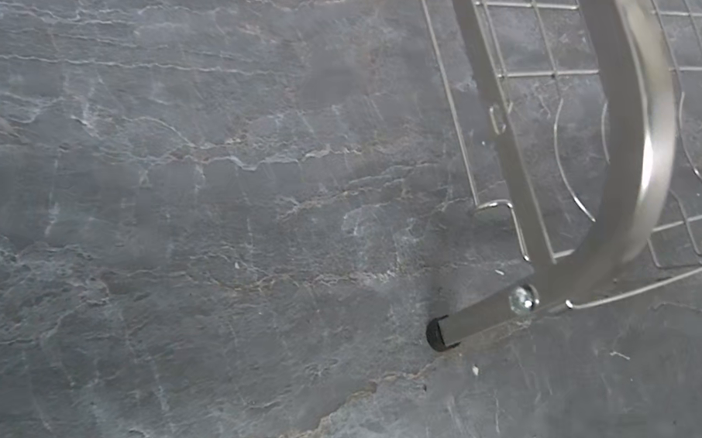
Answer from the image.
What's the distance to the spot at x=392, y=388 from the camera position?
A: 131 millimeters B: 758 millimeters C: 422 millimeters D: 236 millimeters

D

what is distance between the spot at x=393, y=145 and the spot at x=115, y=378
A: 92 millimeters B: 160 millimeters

B

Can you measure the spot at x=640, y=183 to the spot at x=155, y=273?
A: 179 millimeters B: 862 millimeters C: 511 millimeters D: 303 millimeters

A

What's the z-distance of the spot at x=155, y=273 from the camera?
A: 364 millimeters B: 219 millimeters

B

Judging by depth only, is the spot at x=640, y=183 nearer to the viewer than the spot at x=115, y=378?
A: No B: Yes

B

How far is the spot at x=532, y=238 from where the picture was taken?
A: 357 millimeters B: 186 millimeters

B

